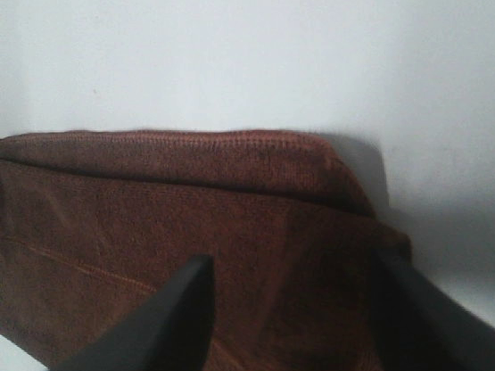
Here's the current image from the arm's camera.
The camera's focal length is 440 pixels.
Tell me the sideways distance I'd have to cover to line up with the towel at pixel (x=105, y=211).
1: right 3.2 inches
2: left 3.2 inches
2
What is the projected distance from the fingertips to the towel along the approach direction?
1: 3.4 inches
2: 6.4 inches
1
